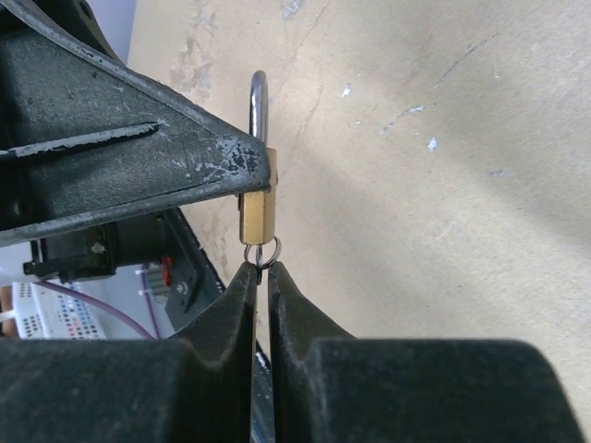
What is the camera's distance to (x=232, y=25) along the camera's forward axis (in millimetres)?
352

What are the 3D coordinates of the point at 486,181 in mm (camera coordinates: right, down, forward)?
(91, -19, 198)

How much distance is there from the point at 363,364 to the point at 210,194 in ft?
0.30

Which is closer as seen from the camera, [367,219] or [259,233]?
[259,233]

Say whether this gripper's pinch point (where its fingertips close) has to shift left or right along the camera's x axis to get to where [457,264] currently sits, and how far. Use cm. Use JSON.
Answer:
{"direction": "right", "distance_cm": 9.6}

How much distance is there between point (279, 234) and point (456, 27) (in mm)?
186

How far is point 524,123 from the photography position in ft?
0.60

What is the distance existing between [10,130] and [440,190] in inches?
7.50

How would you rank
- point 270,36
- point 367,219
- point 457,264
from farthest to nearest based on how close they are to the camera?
point 270,36 → point 367,219 → point 457,264

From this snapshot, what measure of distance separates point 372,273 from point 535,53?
0.14 m

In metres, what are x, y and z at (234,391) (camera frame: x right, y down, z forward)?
(-0.007, 0.021, 0.048)

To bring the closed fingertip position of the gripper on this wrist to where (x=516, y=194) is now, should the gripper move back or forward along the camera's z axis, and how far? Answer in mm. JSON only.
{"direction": "forward", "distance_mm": 40}

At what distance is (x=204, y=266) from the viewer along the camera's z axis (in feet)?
1.39

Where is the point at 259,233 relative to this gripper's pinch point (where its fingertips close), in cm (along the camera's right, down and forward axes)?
(0.1, -1.4, -2.2)

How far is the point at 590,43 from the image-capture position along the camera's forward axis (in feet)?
0.54

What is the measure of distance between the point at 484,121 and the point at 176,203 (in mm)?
153

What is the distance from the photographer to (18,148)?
0.340ft

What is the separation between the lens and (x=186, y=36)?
1.375 feet

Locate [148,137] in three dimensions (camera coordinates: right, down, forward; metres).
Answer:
(-0.043, -0.025, 0.115)

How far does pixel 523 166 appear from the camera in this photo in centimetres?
18.5

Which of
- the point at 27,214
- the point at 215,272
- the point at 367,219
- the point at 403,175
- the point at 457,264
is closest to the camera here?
the point at 27,214

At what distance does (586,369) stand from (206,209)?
332 millimetres

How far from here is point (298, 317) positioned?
9.1 cm

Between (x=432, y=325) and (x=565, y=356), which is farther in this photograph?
(x=432, y=325)

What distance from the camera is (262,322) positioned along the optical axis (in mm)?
89

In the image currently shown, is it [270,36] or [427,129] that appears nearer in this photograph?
[427,129]

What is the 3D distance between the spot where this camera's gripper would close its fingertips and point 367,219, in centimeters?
12.1
